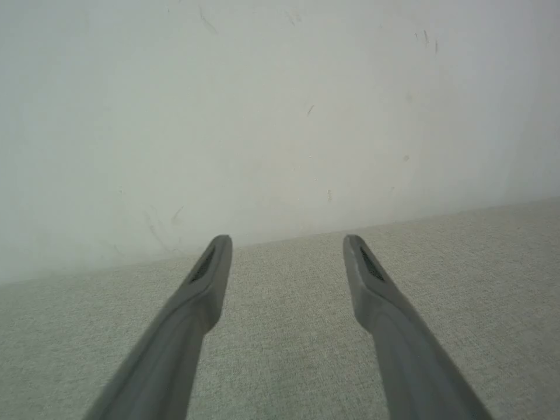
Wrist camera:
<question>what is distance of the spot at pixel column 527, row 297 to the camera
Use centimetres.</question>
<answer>18.4</answer>
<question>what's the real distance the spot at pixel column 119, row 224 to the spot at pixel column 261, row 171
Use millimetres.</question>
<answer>193</answer>
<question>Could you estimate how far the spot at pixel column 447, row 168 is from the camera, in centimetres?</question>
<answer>43.5</answer>
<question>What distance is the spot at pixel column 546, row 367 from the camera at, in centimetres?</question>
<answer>14.0</answer>
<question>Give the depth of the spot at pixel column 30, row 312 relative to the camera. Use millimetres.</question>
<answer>274</answer>
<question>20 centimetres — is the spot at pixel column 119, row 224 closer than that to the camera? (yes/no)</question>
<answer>no</answer>
